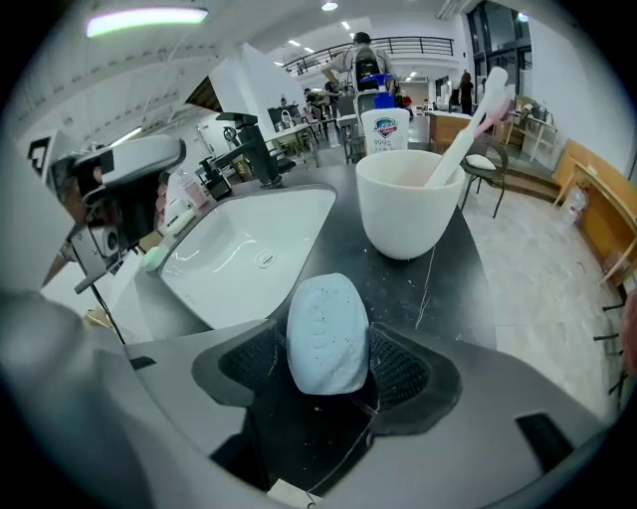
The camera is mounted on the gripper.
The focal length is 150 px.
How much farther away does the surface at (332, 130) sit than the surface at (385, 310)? 2.93m
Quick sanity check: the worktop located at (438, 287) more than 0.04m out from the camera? Yes
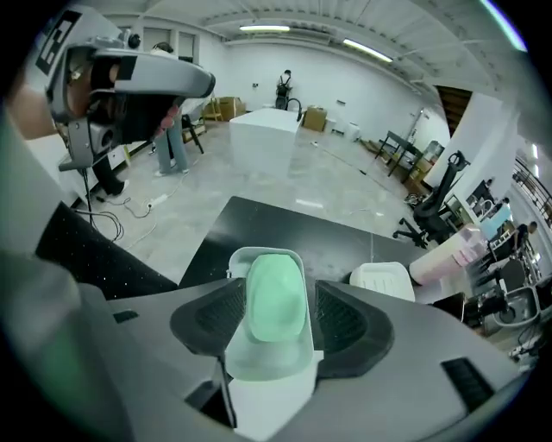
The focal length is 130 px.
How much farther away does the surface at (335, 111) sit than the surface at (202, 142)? 1.38m
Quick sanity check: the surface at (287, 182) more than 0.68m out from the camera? Yes
